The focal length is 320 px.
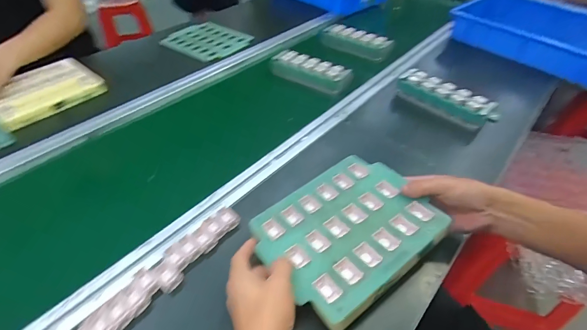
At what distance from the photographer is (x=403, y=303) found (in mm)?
417

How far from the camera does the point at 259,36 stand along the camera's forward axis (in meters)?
1.408

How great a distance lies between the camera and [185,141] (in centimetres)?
86.3

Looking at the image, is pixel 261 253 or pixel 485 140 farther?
pixel 485 140

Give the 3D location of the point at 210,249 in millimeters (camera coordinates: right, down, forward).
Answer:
(-116, 118, 443)

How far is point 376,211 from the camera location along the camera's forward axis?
41.8 cm

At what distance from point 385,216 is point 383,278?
8.3cm

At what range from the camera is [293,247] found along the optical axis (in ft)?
1.341

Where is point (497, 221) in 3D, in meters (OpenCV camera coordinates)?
(0.260, 0.072, 0.406)

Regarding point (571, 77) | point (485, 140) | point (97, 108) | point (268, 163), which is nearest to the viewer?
point (268, 163)

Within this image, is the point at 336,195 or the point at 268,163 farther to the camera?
the point at 268,163

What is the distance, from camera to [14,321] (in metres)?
0.430

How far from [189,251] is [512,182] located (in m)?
0.821

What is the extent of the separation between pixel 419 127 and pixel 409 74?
121 millimetres

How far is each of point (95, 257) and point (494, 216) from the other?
0.580 m

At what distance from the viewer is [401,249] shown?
38.0 cm

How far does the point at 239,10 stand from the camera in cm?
132.0

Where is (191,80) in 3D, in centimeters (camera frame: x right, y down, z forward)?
(-24.8, -20.7, 77.6)

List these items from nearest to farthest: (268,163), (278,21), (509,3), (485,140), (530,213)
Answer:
(530,213), (268,163), (485,140), (509,3), (278,21)

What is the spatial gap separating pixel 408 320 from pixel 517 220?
0.611ft

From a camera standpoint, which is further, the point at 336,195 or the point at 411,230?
the point at 336,195

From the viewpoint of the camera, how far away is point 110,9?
2.212m

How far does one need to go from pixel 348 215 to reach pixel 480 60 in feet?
2.333
